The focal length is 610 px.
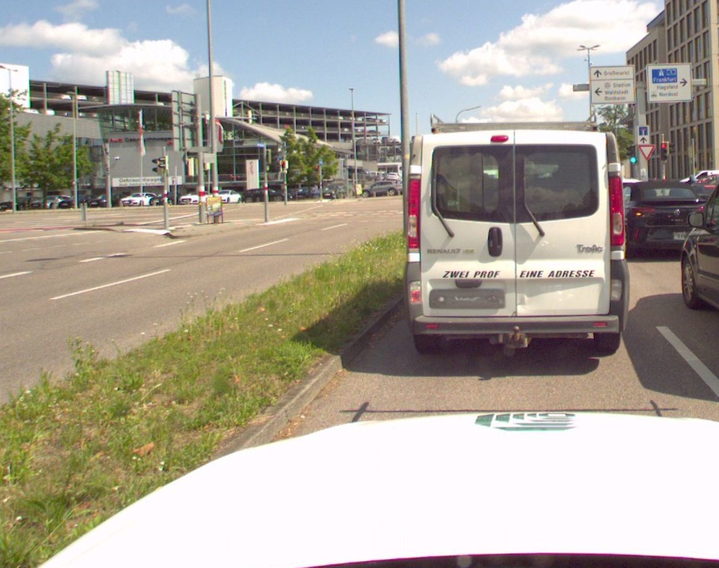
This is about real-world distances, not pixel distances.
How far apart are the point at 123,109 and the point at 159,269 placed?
2891 inches

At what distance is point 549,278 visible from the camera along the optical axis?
479cm

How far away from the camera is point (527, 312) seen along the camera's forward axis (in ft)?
16.0

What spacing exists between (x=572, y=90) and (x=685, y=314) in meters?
22.3

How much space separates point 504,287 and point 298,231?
17956mm

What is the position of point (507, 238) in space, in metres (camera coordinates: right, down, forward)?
(1.20, -0.35, 4.82)

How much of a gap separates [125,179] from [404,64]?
73.5m

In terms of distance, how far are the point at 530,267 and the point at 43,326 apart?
6167 mm

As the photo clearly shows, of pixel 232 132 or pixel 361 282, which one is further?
pixel 232 132

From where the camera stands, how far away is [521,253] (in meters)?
4.85

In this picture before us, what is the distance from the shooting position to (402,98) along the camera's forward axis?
12858 mm

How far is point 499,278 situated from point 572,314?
66cm

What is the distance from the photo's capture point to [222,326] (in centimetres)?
665

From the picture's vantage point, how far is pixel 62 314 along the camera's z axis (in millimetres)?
9224

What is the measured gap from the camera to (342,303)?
6770mm

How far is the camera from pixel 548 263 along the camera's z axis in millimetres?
4801

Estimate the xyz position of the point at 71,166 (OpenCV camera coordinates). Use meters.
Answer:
(-24.06, -10.68, 61.36)

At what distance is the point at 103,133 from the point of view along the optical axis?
3203 inches

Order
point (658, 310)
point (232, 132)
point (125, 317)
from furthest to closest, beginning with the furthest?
point (232, 132), point (125, 317), point (658, 310)

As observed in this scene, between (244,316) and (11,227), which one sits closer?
(244,316)

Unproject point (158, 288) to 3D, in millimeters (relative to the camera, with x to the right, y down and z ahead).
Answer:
(-2970, -13, 11005)

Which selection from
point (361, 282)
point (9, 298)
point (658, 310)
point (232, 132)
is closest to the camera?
point (658, 310)
